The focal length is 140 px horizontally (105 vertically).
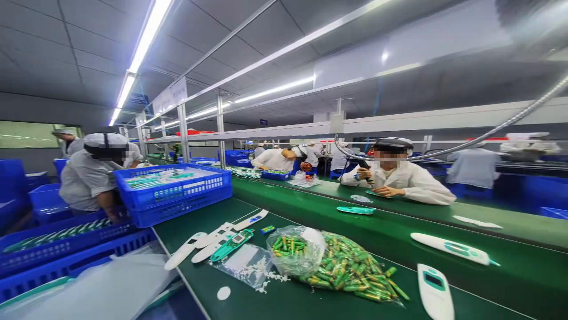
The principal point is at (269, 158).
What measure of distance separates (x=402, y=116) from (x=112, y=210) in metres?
1.83

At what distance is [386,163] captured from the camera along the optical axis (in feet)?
2.95

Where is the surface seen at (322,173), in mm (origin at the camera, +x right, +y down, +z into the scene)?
(1726, 670, 4499)

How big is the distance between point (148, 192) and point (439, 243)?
0.96m

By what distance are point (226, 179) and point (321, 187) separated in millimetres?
713

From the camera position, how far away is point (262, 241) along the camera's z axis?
438 millimetres

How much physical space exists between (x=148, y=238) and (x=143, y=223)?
0.502ft

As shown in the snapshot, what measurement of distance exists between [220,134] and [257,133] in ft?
1.15

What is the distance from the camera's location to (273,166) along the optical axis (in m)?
1.71

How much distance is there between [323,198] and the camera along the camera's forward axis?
2.525 feet

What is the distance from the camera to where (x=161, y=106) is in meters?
1.29

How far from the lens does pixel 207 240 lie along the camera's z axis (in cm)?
41.9

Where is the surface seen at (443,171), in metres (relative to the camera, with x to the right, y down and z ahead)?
(4.131, 0.395, 3.252)

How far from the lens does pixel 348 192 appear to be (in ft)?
3.41

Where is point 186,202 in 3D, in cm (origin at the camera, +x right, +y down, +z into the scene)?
(-37.0, 25.8, 60.7)

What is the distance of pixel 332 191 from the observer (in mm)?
1023

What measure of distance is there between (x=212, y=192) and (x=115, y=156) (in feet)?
3.00

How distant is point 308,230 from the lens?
0.38m
